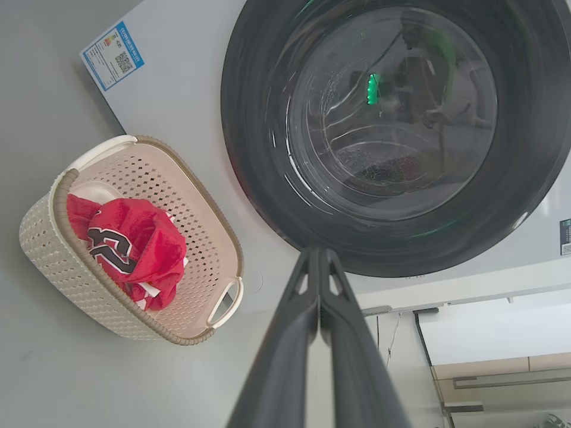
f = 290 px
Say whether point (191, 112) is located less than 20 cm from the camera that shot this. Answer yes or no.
no
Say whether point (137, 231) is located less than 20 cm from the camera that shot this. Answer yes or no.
no
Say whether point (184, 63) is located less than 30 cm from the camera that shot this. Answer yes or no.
no
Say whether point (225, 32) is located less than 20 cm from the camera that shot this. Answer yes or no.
no
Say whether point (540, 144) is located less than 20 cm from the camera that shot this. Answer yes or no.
no
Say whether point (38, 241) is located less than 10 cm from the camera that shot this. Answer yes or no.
no
